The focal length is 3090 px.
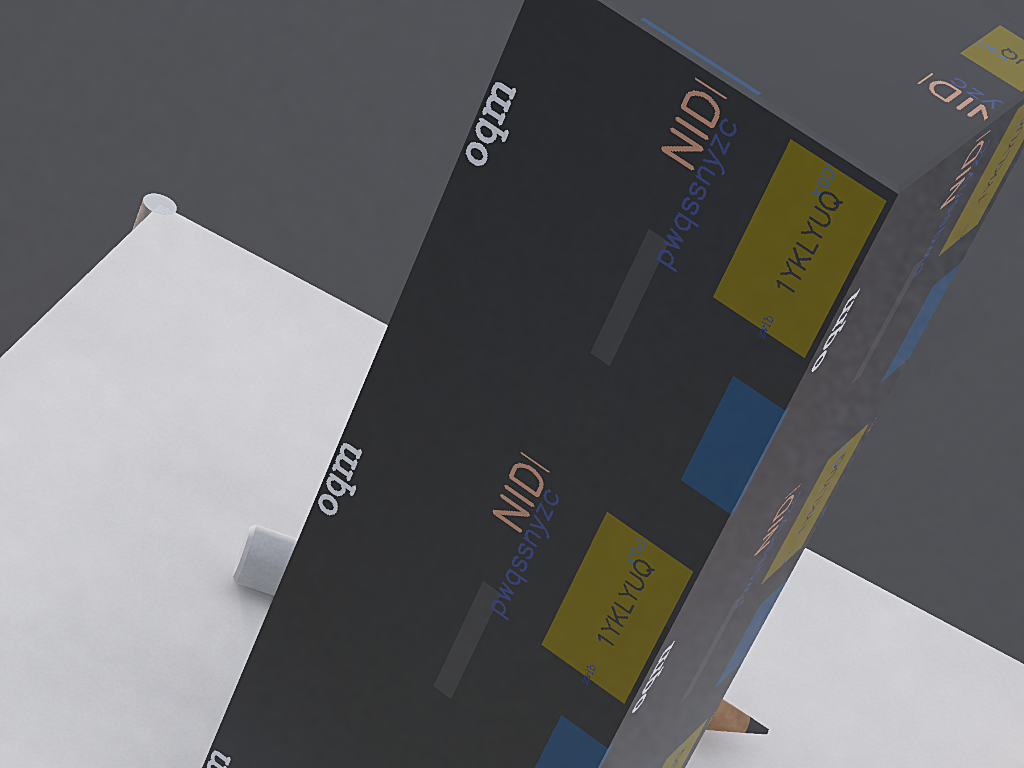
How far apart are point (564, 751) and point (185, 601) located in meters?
0.152

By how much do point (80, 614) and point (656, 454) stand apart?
0.618 ft

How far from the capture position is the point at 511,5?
157.45 inches

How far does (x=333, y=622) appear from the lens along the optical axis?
1.799 ft

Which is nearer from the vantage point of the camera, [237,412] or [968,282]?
[237,412]

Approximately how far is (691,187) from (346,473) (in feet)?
0.301

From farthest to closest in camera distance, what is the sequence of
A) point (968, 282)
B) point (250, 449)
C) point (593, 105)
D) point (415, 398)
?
1. point (968, 282)
2. point (250, 449)
3. point (415, 398)
4. point (593, 105)

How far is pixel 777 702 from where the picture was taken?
70.6cm

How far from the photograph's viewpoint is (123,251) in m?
0.753

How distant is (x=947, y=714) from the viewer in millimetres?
725

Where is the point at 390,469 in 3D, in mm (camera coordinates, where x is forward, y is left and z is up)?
(529, 21, -15)

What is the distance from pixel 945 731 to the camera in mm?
720

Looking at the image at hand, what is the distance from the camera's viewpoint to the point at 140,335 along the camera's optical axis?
72.8 cm

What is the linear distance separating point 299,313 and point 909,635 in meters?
0.168

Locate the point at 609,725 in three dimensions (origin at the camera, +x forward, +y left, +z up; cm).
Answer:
(52.5, -1.7, -5.8)

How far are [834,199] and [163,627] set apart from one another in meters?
0.236

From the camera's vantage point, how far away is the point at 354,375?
74.6 centimetres

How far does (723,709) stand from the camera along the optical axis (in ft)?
2.232

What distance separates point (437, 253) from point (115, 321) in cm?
23.6

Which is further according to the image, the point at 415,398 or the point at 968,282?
the point at 968,282

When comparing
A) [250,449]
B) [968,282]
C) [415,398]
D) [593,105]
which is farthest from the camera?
[968,282]

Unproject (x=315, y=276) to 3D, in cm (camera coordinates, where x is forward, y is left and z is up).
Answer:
(335.6, 21.4, 11.7)
